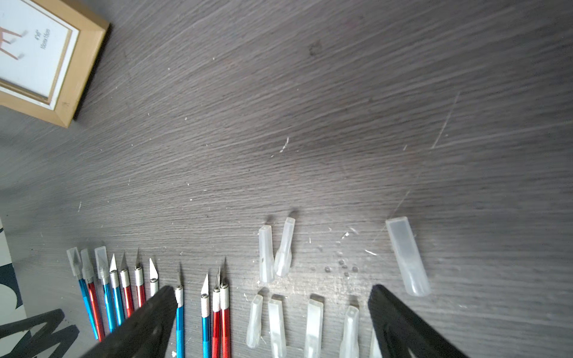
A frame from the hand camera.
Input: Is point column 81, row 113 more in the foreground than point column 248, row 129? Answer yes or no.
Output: No.
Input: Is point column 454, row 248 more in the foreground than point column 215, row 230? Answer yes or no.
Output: Yes.
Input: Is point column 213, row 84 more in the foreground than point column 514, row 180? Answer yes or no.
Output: No.
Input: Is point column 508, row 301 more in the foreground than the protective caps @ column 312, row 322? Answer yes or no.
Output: Yes.
